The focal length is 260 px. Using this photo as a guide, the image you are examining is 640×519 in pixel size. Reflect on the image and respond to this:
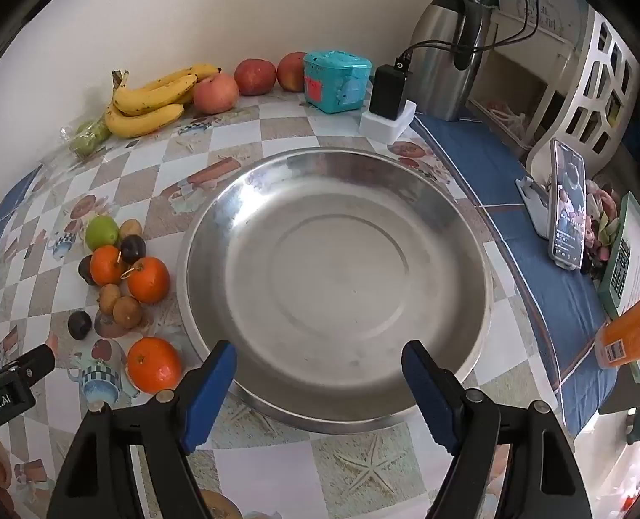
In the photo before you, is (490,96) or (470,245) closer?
(470,245)

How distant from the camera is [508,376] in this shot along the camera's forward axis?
0.156m

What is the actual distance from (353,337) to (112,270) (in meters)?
0.207

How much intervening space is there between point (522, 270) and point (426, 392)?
225mm

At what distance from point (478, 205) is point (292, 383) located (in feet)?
0.879

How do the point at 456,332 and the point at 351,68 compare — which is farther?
the point at 351,68

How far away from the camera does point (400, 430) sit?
0.456ft

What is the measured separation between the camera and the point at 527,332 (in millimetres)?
176

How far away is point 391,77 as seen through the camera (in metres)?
0.235

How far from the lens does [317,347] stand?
17.0 cm

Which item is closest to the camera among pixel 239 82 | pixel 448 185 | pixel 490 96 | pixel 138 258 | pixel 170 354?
pixel 170 354

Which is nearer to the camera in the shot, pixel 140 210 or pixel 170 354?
pixel 170 354

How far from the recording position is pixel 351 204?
0.778 feet

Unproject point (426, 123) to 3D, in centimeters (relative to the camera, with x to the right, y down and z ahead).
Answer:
(17.0, -22.2, 34.9)

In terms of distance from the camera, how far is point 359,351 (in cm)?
16.9

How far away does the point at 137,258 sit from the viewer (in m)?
0.184

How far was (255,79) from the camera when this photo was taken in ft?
1.111

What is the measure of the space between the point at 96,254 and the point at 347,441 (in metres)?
0.248

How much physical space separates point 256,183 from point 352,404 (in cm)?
19.1

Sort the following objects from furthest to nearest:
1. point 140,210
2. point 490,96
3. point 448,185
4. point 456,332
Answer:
point 490,96 → point 448,185 → point 140,210 → point 456,332

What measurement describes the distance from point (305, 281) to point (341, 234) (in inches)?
2.15

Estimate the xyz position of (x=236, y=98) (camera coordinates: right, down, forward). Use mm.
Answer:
(-128, -253, 331)

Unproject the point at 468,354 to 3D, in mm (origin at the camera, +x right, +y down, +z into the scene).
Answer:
(95, 59, 137)
